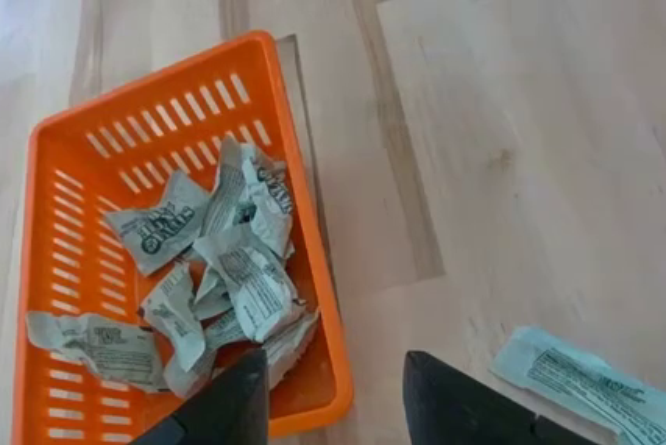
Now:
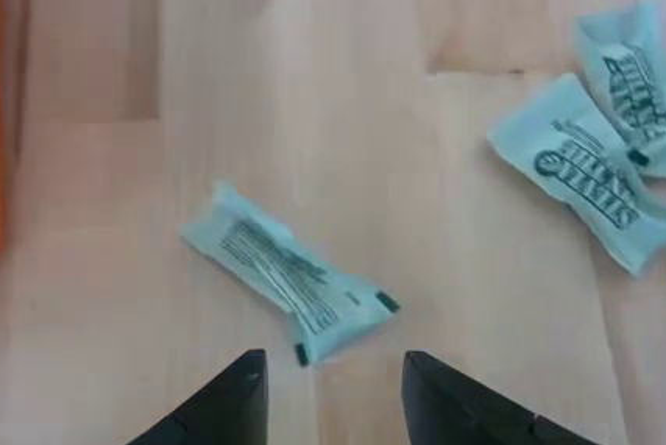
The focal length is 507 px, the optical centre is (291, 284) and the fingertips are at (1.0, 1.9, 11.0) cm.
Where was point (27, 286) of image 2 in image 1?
[371, 428]
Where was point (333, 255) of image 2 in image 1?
[647, 376]
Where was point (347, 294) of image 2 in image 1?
out of view
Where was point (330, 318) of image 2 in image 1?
[661, 435]
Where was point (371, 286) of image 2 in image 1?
out of view
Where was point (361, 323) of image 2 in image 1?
out of view
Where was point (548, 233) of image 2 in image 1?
out of view
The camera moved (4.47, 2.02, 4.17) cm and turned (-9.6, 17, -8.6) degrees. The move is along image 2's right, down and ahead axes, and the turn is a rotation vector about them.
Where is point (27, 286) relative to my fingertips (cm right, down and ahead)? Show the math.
In image 1: (371, 428)
Lens distortion: small
With the camera's turn undone = (371, 428) rotated by (9.6, -17, 8.6) degrees = (204, 338)
Disparity in x = 204 − 27 = 177 px
Pixels from centre = 204 − 291 = -87 px
Depth = (focal length × move right − pixels from centre × move ahead) ÷ disparity = (507 × 4.47 − (-87) × 4.17) ÷ 177 = (2266.29 − (-362.79)) ÷ 177 = 2629.08 ÷ 177 = 14.9 cm
Right of the camera = (x − centre x) × depth ÷ focal length = (27 − 291) × 14.9 ÷ 507 = -7.8 cm
Down from the camera = (y − centre y) × depth ÷ focal length = (286 − 284) × 14.9 ÷ 507 = 0.1 cm
From the fingertips = (right, down, depth) − fingertips = (-7.8, 0.1, 14.9) − (1.0, 1.9, 11.0) = (-8.8, -1.8, 3.9) cm
Between the fingers? no
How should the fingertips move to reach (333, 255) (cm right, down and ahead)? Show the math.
In image 1: (647, 376)
Lens distortion: small
With the camera's turn undone = (647, 376) rotated by (9.6, -17, 8.6) degrees = (444, 317)
Disparity in x = 444 − 333 = 111 px
Pixels from centre = 444 − 291 = 153 px
Depth = (focal length × move right − pixels from centre × move ahead) ÷ disparity = (507 × 4.47 − 153 × 4.17) ÷ 111 = (2266.29 − 638.01) ÷ 111 = 1628.28 ÷ 111 = 14.7 cm
Right of the camera = (x − centre x) × depth ÷ focal length = (333 − 291) × 14.7 ÷ 507 = 1.2 cm
Down from the camera = (y − centre y) × depth ÷ focal length = (255 − 284) × 14.7 ÷ 507 = -0.8 cm
From the fingertips = (right, down, depth) − fingertips = (1.2, -0.8, 14.7) − (1.0, 1.9, 11.0) = (0.2, -2.7, 3.7) cm
Between the fingers? no
